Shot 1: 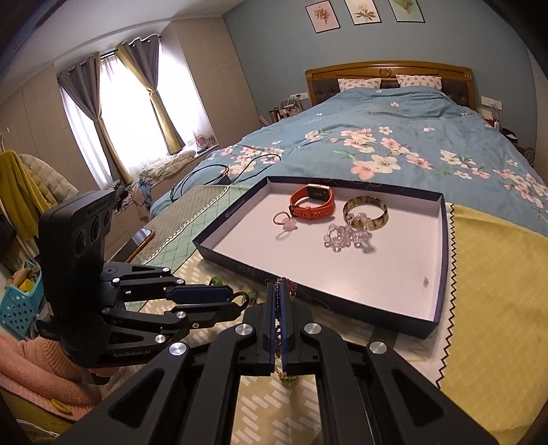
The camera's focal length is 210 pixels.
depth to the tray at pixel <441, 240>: 178 mm
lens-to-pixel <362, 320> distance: 161 mm
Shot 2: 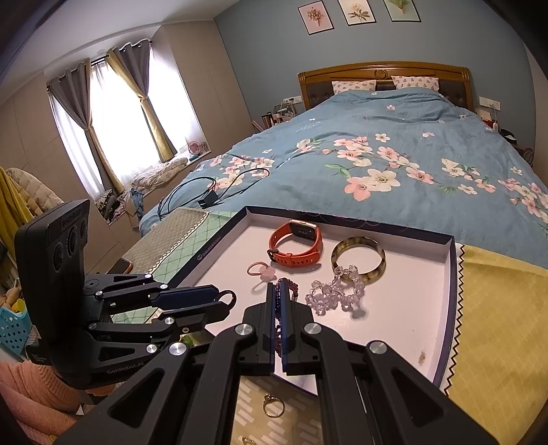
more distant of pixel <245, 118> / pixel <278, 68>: pixel <245, 118>
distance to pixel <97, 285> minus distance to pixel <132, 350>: 46 mm
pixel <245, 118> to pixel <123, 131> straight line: 1649 mm
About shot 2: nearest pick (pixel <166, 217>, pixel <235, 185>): pixel <166, 217>
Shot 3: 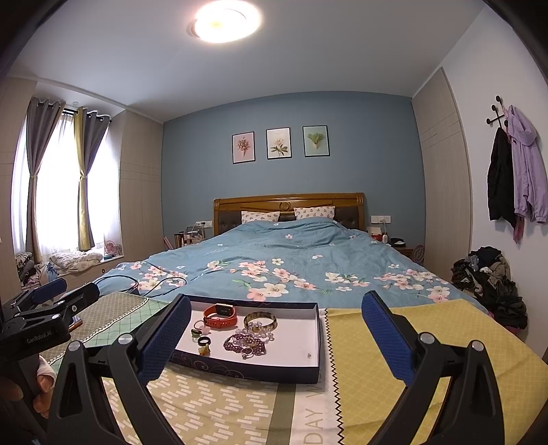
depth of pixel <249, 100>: 2379 mm
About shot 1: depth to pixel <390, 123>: 775 mm
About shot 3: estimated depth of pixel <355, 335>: 313 mm
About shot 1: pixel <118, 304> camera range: 134 mm
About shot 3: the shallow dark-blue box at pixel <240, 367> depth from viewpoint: 225 mm
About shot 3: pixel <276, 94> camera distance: 2294 mm
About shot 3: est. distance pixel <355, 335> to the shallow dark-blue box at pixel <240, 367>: 199 mm
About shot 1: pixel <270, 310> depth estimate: 94 mm
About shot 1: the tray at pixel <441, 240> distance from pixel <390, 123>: 884 mm
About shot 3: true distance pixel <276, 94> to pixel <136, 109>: 1933 mm
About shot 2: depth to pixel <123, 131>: 1699 mm
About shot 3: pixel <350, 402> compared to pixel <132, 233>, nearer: pixel <350, 402>
